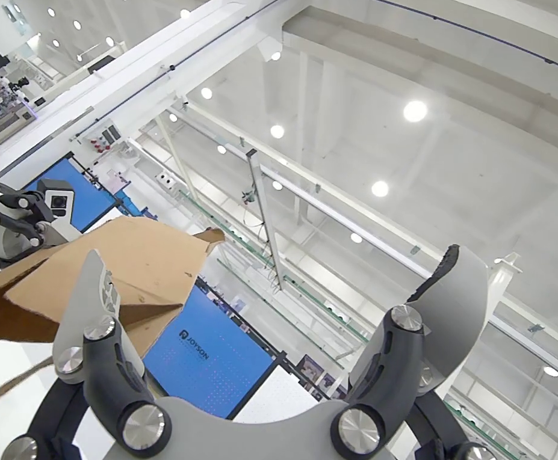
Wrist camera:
- What distance is the spot at (454, 100) from the camera at, in centimeters? A rough figure will do. Say it as you would aloud.
- two hundred sixty-two centimetres
- Q: distance between the spot at (454, 100) and the spot at (486, 159), in centimeters? A rough figure will do. Say it as you would aloud.
- eighty-one centimetres
- which of the spot at (548, 225) and the spot at (508, 127) does the camera see from farther away
- the spot at (548, 225)
- Does the spot at (94, 196) appear deeper in the image than the spot at (230, 385)? Answer yes or no.
- yes
- Estimate the distance from the camera to the spot at (486, 159). (Unit: centimeters) A rough figure will do. Say it as you would aloud.
- three hundred three centimetres
- Could you tell me how far apart the spot at (67, 237) and the spot at (230, 385) really are, in centimeters? A rough figure will do. Say it as you would aloud.
- two hundred fifty-nine centimetres
